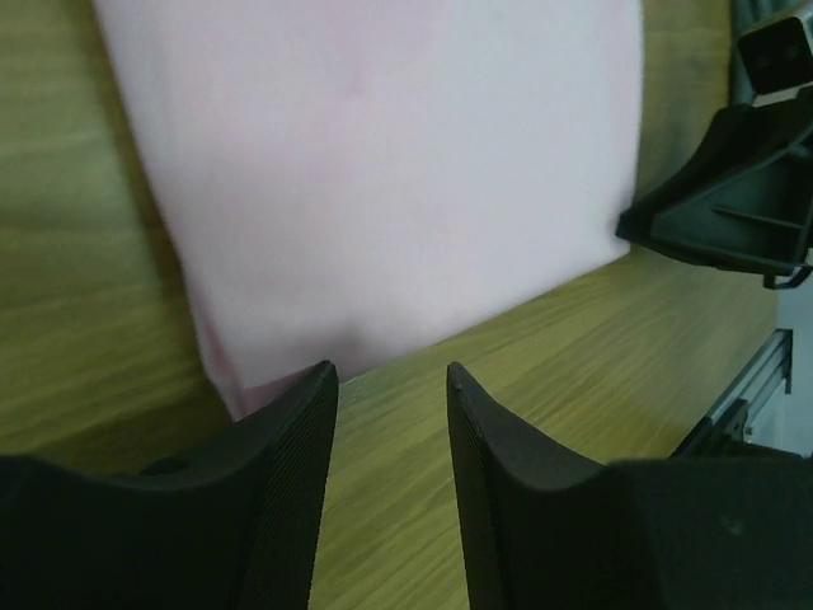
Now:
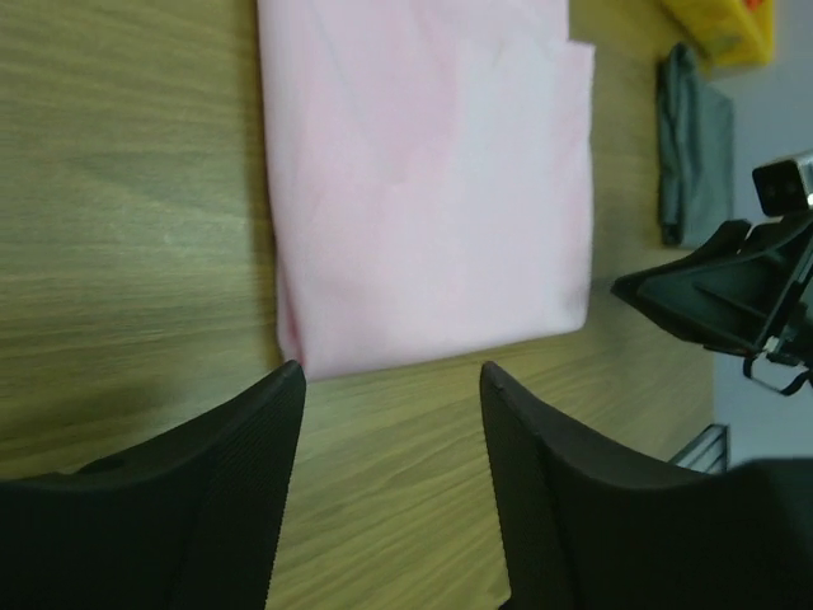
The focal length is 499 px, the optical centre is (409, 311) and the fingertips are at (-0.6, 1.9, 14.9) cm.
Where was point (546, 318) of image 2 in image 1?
[589, 251]
